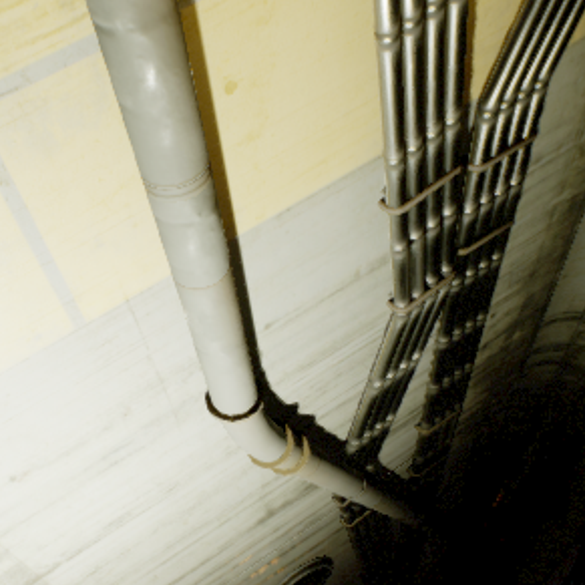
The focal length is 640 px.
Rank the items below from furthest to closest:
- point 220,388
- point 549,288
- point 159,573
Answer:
point 549,288, point 159,573, point 220,388

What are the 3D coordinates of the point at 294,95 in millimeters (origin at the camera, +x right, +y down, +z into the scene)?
(-18, -756, 2732)

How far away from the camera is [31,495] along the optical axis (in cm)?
312

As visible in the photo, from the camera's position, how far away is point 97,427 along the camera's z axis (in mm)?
3137

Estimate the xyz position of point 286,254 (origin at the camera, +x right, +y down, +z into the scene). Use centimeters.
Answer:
(-5, -17, 328)

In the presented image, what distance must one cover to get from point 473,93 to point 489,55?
0.17 m

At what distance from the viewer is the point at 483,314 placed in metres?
4.85

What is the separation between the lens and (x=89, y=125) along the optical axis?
222cm

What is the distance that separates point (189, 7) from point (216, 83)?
29 centimetres

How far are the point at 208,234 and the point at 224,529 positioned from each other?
3.10 metres

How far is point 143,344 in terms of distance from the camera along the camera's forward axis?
3.00m

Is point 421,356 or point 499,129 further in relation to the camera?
point 421,356

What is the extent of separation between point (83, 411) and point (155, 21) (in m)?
1.85

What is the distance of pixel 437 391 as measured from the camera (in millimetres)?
5238

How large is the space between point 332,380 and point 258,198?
1800mm

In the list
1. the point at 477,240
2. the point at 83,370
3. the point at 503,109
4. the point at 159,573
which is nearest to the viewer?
the point at 83,370

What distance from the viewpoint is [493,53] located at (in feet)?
11.0

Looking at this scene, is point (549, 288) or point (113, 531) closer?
point (113, 531)

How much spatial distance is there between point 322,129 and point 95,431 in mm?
1801

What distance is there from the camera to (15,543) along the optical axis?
10.7 ft

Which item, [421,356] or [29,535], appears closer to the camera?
[29,535]

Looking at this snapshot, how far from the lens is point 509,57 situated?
3304mm

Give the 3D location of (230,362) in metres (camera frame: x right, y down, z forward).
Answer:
(-0.31, 0.35, 3.04)
